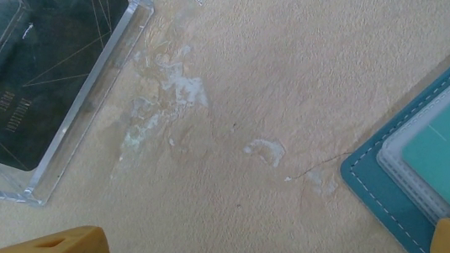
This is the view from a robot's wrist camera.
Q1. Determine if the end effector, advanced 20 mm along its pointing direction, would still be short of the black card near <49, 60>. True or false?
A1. True.

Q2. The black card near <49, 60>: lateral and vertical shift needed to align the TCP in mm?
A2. 89 mm left and 35 mm up.

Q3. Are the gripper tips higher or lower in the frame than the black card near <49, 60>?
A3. Lower.

